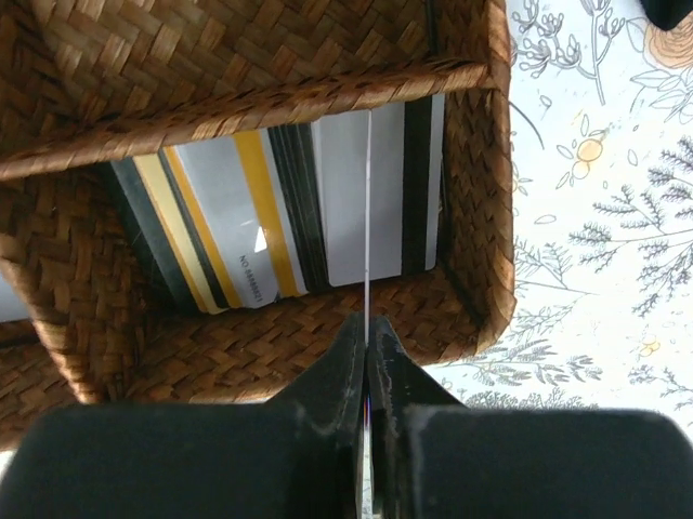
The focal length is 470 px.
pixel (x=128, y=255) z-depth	209 mm
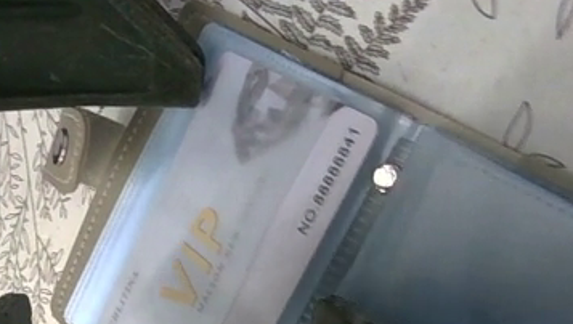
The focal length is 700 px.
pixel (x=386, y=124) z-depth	151 mm
